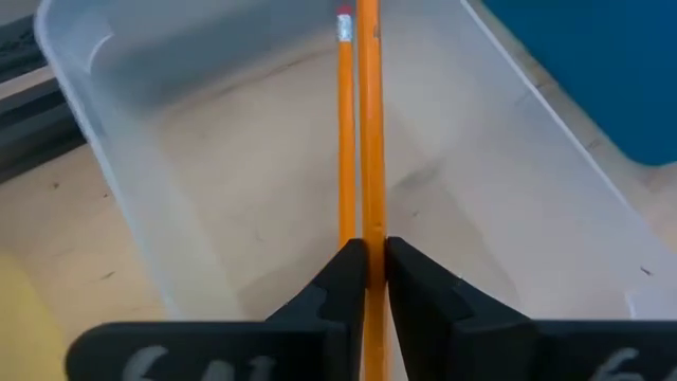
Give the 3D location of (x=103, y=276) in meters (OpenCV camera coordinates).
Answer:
(-0.094, 0.032, 0.133)

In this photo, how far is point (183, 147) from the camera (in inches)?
5.92

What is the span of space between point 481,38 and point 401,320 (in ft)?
0.60

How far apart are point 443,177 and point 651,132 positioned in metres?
0.11

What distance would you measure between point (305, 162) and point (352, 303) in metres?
0.10

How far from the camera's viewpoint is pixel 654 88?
162 millimetres

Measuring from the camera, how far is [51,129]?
141 mm

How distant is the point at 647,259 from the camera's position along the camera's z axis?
0.573ft

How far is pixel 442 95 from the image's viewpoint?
184 mm

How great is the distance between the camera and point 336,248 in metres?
0.15

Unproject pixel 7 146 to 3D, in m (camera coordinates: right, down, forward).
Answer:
(-0.133, -0.019, 0.135)

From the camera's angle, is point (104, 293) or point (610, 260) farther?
point (610, 260)

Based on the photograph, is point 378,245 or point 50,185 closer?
point 378,245

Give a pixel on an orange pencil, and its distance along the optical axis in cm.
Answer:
[371,126], 10.3 cm

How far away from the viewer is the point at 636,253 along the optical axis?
0.17 meters

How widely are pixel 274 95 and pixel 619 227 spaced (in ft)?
0.62

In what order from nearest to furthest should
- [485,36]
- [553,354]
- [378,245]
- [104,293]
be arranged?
[553,354] < [378,245] < [104,293] < [485,36]

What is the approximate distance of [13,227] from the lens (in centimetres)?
13.3
